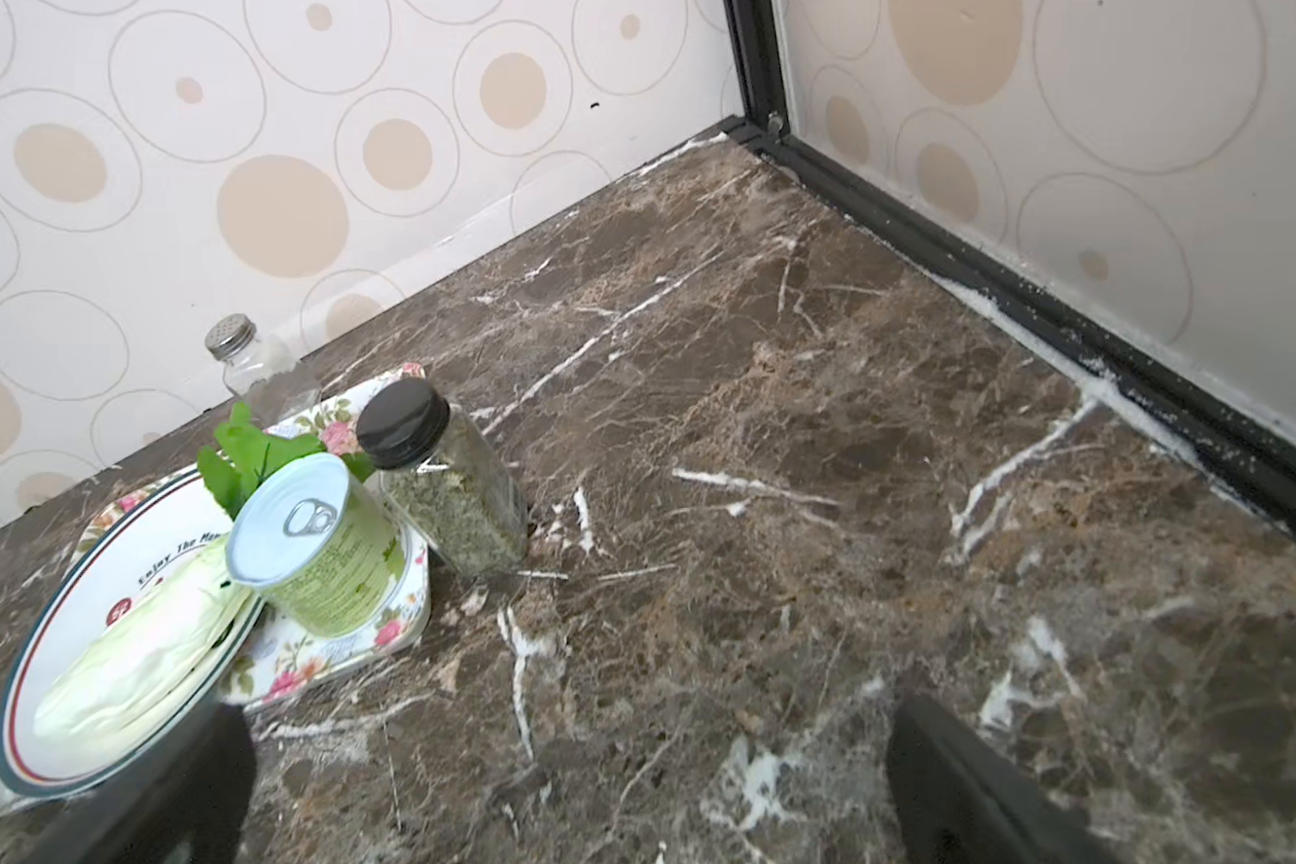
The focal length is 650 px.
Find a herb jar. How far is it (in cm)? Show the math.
Location: (445, 479)
Edges: (373, 398), (522, 563)
Size in pixels = √((522 - 373)² + (563 - 398)²) = 222 px
Actual size ≈ 11.2 cm
Depth = focal length × actual size / size in pixels = 650 × 11.2 / 222 = 32.8 cm
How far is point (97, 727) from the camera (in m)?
0.343
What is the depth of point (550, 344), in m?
0.461
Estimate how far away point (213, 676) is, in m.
0.340
